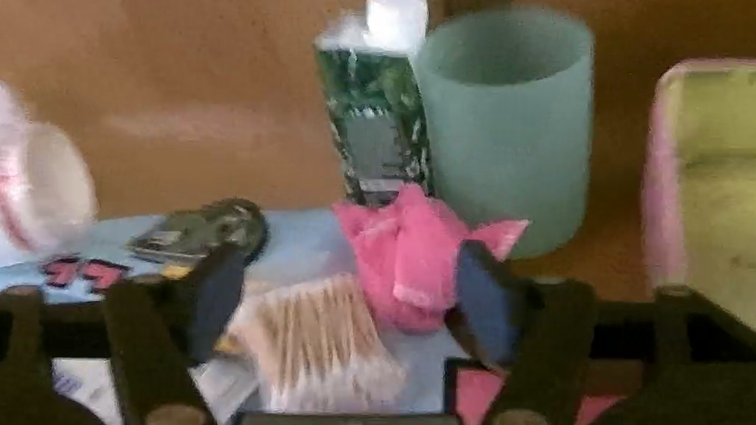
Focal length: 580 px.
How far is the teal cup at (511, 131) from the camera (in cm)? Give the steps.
Actual size ≈ 7.3 cm
Edges: (429, 129), (591, 133)
Size in the image = √((591 − 429)² + (133 − 129)²) = 162 px
Depth = focal length × actual size ÷ size in the image = 580 × 7.3 ÷ 162 = 26.1 cm
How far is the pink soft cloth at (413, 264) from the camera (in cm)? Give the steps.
Actual size ≈ 5.6 cm
Edges: (394, 326), (435, 199)
Size in the image = √((435 − 394)² + (326 − 199)²) = 133 px
Depth = focal length × actual size ÷ size in the image = 580 × 5.6 ÷ 133 = 24.4 cm
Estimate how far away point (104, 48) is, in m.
0.355
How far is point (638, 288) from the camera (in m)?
0.231
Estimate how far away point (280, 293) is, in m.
0.249
